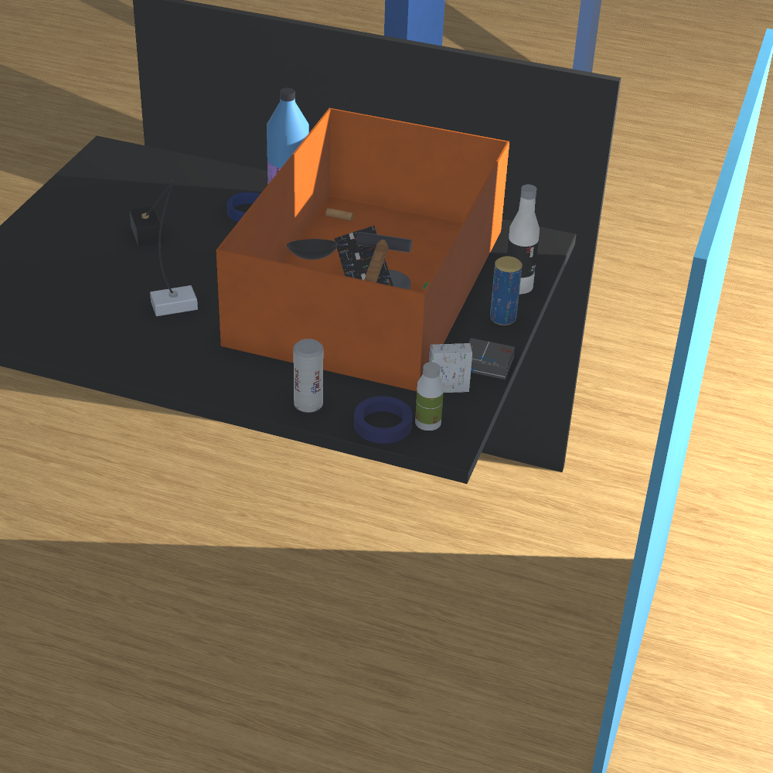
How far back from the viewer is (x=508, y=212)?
3.419 meters

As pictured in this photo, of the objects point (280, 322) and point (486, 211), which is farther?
point (486, 211)

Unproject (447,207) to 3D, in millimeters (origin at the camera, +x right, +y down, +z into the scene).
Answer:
(134, -390, 3100)

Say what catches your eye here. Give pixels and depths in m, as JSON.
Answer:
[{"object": "cylinder", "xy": [339, 214], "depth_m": 3.100}, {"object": "can", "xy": [308, 375], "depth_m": 2.531}]

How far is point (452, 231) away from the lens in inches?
121.47

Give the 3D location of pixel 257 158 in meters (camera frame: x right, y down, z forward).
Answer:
(-0.323, -0.572, 3.569)

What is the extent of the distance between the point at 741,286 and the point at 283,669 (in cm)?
213.6

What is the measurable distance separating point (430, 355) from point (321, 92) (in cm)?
103.9

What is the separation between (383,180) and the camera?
3113 mm

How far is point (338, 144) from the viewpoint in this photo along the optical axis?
3.095m

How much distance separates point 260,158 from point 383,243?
32.39 inches

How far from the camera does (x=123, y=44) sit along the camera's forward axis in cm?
583.2

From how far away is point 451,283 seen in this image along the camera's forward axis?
2.715 meters

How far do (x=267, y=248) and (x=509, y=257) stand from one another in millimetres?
488

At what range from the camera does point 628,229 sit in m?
4.833

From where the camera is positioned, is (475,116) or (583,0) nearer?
(475,116)

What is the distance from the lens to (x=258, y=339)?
269.8cm
